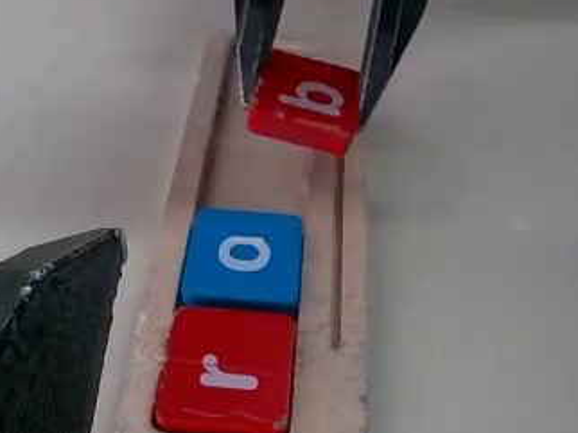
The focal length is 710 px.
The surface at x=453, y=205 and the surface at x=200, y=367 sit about four inches from each other.
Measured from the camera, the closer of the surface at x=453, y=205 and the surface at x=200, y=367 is the surface at x=200, y=367.
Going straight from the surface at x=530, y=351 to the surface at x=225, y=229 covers four inches.
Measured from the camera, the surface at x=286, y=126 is eight inches away.
